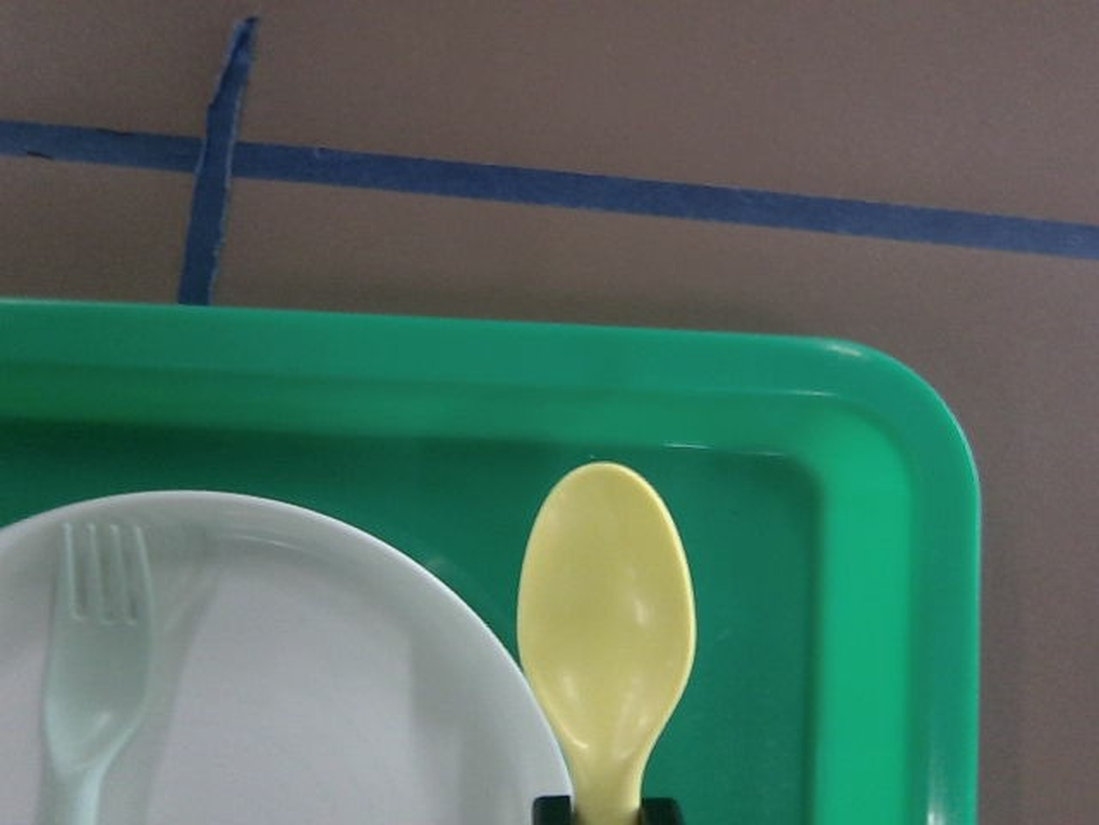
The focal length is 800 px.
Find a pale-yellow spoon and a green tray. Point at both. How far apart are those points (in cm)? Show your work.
Pale-yellow spoon: at (605, 583), depth ~ 15.5 cm
Green tray: at (811, 468), depth ~ 21.0 cm
Offset across the image ~ 6.1 cm
Depth offset = 21.0 - 15.5 = 5.5 cm
Straight-line distance = sqrt(offset across the image**2 + depth offset**2) = sqrt(6.1**2 + 5.5**2) = 8.2 cm
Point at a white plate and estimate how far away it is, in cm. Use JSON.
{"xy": [333, 691], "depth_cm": 19.6}
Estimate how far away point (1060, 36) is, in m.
0.228
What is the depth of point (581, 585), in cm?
15.5
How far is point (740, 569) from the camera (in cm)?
20.9
